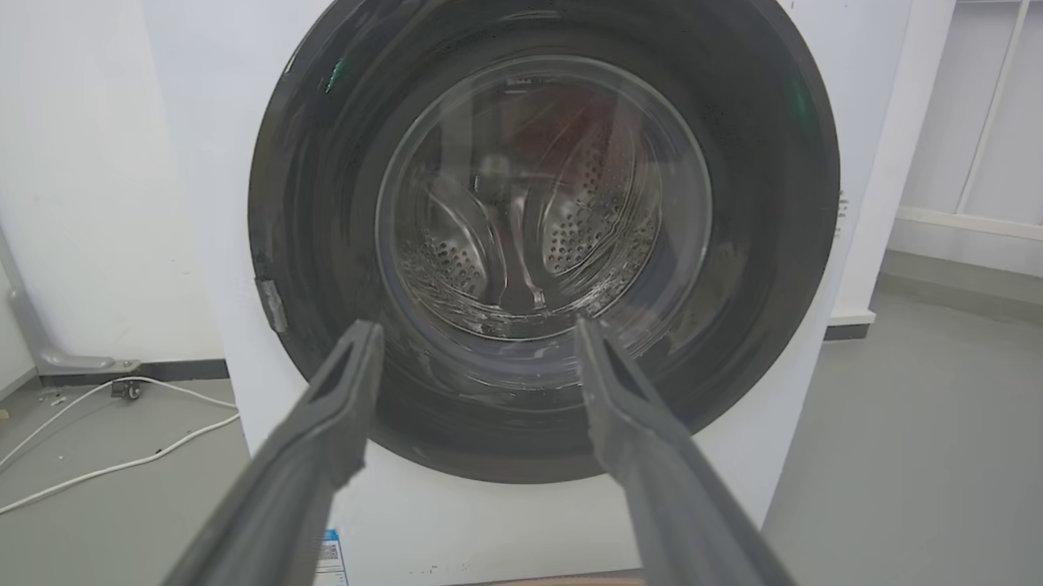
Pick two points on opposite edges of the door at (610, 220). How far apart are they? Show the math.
True span ≈ 48.7 cm
Endpoints: (247, 220), (835, 220)
Span in the image = 835 - 247 = 588 px
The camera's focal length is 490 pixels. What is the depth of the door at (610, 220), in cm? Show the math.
Depth = focal length × true span / span in the image = 490 × 48.7 / 588 = 40.6 cm
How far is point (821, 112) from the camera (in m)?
0.376
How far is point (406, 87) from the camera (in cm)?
37.2
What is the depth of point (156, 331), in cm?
106.8
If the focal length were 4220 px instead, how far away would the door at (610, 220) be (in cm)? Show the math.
Depth = focal length × true span / span in the image = 4220 × 48.7 / 588 = 349.5 cm
